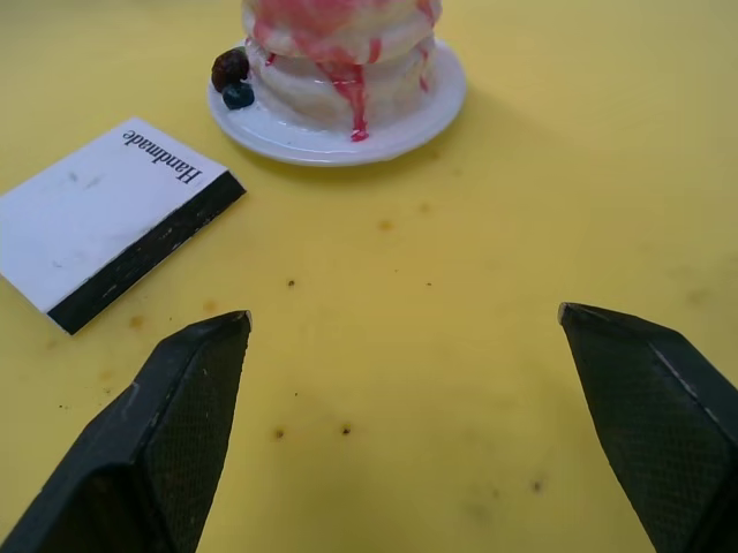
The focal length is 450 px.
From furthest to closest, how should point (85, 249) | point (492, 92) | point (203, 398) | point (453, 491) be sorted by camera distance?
point (492, 92), point (85, 249), point (453, 491), point (203, 398)

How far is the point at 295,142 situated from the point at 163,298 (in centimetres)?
7.9

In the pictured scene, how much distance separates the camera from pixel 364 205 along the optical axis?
0.17 metres

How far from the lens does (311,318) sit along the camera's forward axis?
0.476 feet

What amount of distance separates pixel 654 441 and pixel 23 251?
7.29 inches

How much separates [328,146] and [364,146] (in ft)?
0.05

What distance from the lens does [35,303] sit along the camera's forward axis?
141 mm

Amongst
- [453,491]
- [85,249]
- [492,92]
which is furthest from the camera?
[492,92]

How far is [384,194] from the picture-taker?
178 mm

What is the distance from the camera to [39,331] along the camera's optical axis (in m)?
0.14

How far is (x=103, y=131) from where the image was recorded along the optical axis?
20.2 centimetres

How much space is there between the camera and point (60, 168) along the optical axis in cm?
17.7

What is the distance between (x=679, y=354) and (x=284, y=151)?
0.490 ft

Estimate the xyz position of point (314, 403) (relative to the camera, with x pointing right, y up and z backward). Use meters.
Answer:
(-0.015, -0.036, -0.127)

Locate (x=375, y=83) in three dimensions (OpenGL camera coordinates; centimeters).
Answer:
(0.3, 7.4, -17.2)

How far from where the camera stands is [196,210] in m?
0.17

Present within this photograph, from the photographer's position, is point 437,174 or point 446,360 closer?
point 446,360

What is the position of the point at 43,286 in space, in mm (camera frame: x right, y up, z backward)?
(-104, -3, -144)

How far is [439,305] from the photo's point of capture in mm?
145

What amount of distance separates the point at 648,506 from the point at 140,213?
169 millimetres

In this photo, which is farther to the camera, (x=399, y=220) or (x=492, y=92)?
(x=492, y=92)

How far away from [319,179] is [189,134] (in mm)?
66
